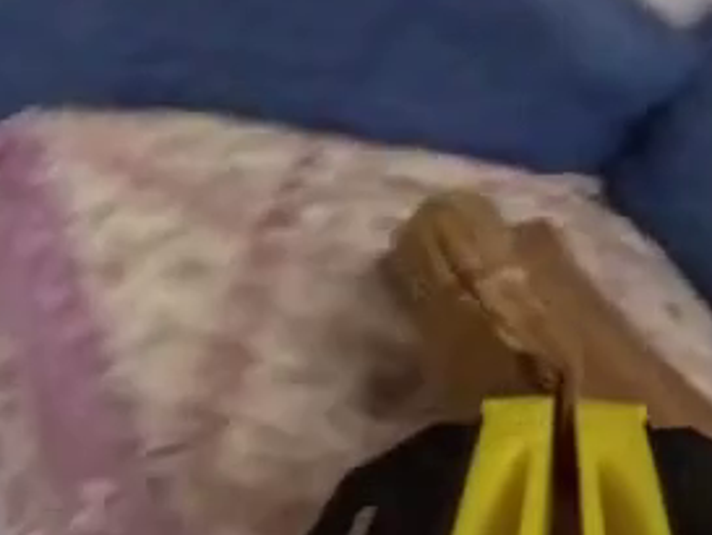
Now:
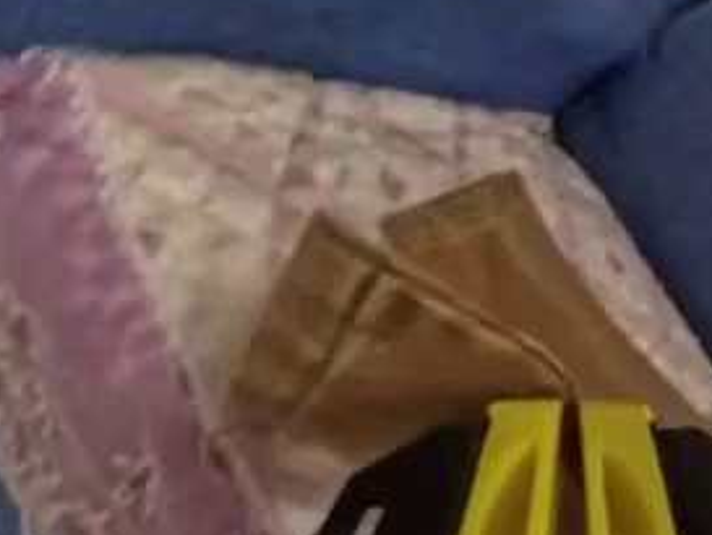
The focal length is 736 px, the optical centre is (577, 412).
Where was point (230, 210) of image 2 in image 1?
[201, 245]
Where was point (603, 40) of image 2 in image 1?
[629, 83]
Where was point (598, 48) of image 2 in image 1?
[626, 93]
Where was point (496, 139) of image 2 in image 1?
[531, 196]
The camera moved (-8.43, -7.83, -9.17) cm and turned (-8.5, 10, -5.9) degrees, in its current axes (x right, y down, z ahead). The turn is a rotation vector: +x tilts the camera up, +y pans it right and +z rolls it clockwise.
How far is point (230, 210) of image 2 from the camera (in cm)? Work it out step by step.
In image 1: (201, 245)
Lens distortion: too large to triangulate
Estimated depth ≈ 54.9 cm
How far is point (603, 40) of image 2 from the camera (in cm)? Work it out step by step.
In image 1: (629, 83)
Lens distortion: too large to triangulate
Estimated depth ≈ 115.4 cm
